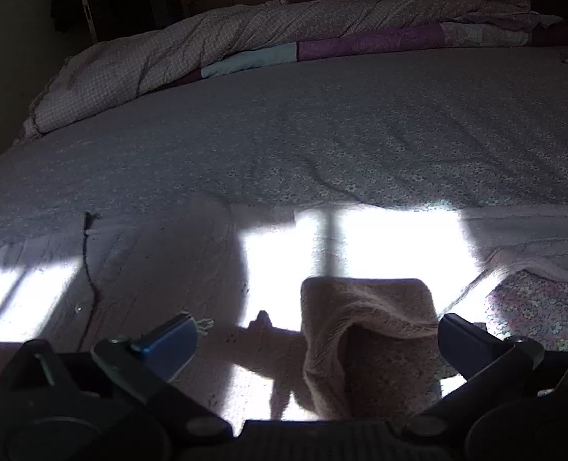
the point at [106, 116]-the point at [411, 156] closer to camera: point at [411, 156]
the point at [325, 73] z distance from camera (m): 0.794
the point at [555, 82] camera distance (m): 0.560
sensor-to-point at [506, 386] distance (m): 0.062
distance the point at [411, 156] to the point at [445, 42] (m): 0.728
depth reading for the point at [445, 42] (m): 0.900
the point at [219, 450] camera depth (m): 0.051
